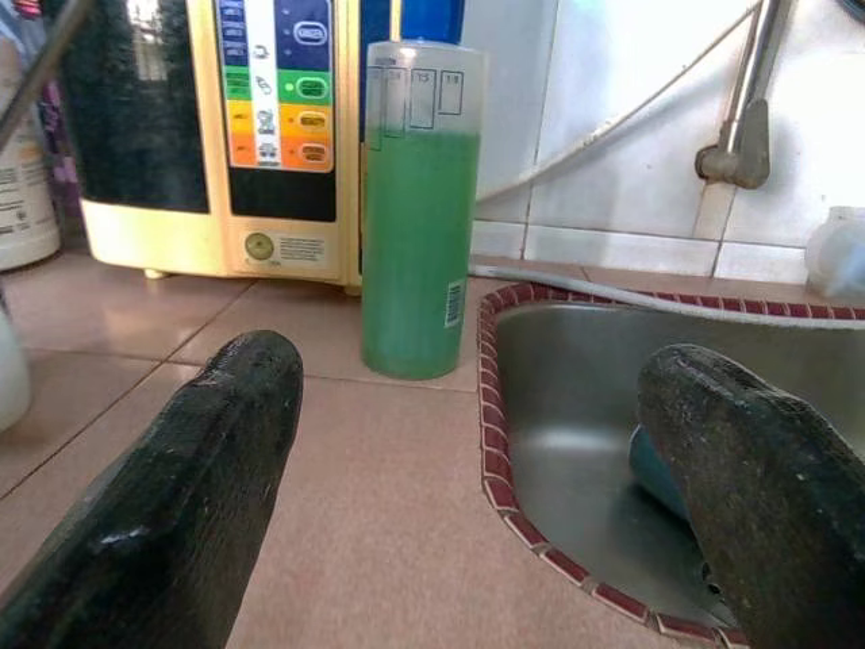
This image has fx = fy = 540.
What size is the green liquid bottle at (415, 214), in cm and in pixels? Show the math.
Physical size ≈ 17.0 cm
Edge pixels: (403, 376), (428, 43)
Size in pixels = √((428 − 403)² + (376 − 43)²) = 334 px
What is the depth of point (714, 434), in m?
0.08
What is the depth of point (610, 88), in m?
0.48
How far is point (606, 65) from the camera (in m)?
0.47
